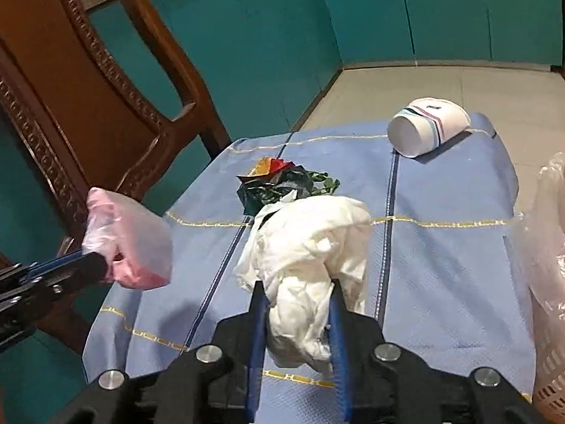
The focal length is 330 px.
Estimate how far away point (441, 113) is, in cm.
35.4
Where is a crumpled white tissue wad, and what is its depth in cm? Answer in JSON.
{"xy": [310, 267], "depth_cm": 11.5}
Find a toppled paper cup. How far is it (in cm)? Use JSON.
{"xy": [428, 125], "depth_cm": 34.0}
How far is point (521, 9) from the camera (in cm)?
111.2
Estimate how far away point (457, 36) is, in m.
1.378
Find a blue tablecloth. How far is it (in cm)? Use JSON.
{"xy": [438, 289], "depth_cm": 24.1}
